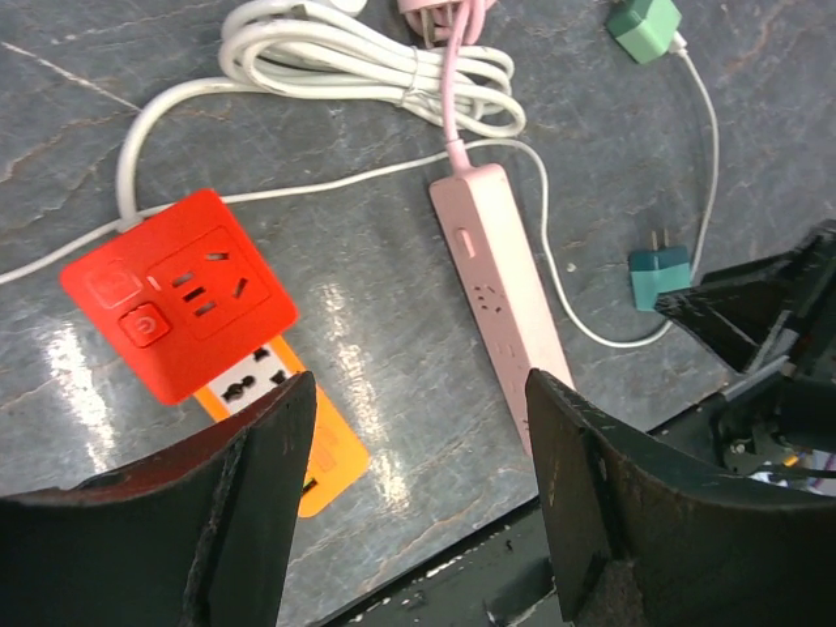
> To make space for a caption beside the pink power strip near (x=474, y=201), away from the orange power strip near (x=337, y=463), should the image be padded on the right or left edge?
Right
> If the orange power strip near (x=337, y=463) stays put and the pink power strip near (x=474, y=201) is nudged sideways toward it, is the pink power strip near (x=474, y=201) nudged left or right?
Left
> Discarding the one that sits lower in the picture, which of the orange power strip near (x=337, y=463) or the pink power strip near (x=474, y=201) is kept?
The pink power strip
